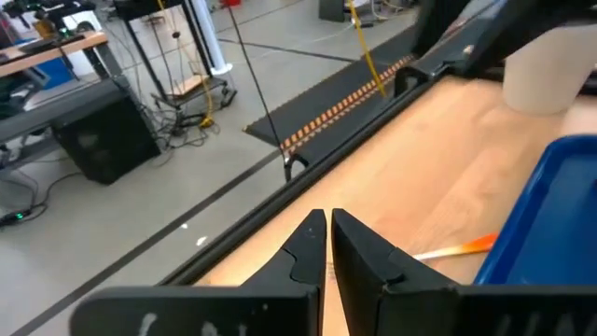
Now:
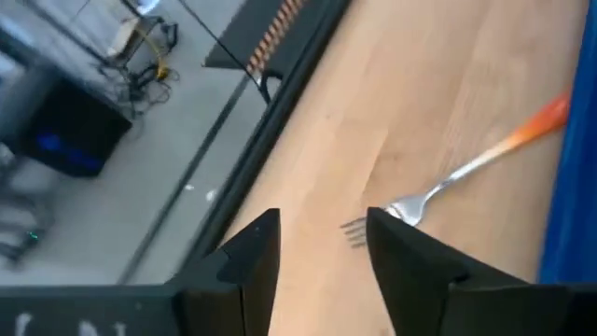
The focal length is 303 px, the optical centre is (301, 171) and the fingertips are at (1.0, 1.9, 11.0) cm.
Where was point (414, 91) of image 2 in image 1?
[406, 198]
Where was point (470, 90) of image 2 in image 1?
[443, 209]
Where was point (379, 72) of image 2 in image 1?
[386, 178]
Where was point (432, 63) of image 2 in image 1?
[424, 185]
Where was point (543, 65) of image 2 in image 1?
[492, 210]
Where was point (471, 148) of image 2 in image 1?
[432, 244]
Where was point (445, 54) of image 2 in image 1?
[434, 182]
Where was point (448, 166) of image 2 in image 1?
[414, 249]
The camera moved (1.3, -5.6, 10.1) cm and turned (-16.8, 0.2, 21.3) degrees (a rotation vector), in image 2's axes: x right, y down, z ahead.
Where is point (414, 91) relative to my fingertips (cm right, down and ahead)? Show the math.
Same point in image 1: (406, 198)
Lens distortion: small
With the camera's turn undone = (406, 198) rotated by (16.8, -0.2, -21.3) degrees = (395, 68)
Shift in y = 68 - 91 = -23 px
Pixels from centre = 68 - 171 = -103 px
Depth = (focal length × move down - pixels from centre × move ahead) / shift = (303 × (-5.6) - (-103) × 10.1) / (-23) = (-1696.8 - (-1040.3)) / (-23) = -656.5 / (-23) = 28.5 cm
Right of the camera = (x - centre x) × depth / focal length = (414 - 301) × 28.5 / 303 = 10.6 cm
Down from the camera = (y - centre y) × depth / focal length = (91 - 171) × 28.5 / 303 = -7.5 cm
From the fingertips = (right, down, depth) - fingertips = (10.6, -7.5, 28.5) - (1.0, 1.9, 11.0) = (9.6, -9.4, 17.5) cm
Between the fingers? no
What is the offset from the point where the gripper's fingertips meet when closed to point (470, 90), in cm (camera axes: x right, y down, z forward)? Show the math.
Same point in image 1: (443, 209)
Lens distortion: small
With the camera's turn undone = (443, 209) rotated by (16.8, -0.2, -21.3) degrees = (434, 65)
Shift in x = 434 - 470 = -36 px
Pixels from centre = 434 - 301 = 133 px
Depth = (focal length × move right - pixels from centre × move ahead) / shift = (303 × 1.3 - 133 × 10.1) / (-36) = (393.9 - 1343.3) / (-36) = -949.4 / (-36) = 26.4 cm
Right of the camera ≈ 15.0 cm
Down from the camera ≈ -7.1 cm
From the fingertips = (right, down, depth) - fingertips = (15.0, -7.1, 26.4) - (1.0, 1.9, 11.0) = (14.0, -9.0, 15.4) cm
Between the fingers? no
